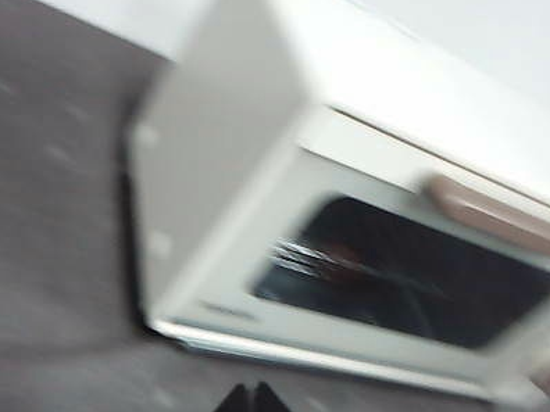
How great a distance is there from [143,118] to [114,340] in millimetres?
181

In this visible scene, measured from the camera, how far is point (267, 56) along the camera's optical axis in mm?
335

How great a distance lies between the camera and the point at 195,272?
345 millimetres

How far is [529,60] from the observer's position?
2.823 ft

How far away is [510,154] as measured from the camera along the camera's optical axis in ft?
1.272

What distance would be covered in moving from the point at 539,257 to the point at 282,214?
0.187 metres

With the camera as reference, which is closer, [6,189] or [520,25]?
[6,189]

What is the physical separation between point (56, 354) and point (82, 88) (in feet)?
1.032

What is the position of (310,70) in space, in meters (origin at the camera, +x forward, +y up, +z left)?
(0.302, 0.064, -0.016)

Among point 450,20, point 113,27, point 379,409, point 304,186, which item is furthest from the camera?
point 450,20

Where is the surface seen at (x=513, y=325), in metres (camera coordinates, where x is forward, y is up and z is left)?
(0.462, -0.087, -0.173)

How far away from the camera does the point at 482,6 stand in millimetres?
791

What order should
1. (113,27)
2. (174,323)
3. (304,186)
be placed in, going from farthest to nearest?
(113,27)
(174,323)
(304,186)

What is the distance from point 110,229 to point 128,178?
73 millimetres

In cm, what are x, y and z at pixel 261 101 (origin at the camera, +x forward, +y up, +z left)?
(32.4, 5.3, 0.7)

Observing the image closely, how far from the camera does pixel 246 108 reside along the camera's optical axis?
0.338m

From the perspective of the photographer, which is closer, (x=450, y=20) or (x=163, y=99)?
(x=163, y=99)

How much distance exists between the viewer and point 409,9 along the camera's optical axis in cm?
77.6

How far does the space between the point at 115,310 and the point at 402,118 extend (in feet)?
0.709

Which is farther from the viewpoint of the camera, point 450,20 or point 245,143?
point 450,20

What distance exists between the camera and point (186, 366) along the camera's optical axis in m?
0.398

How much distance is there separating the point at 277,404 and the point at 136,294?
33.1 centimetres

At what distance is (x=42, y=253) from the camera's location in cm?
40.4
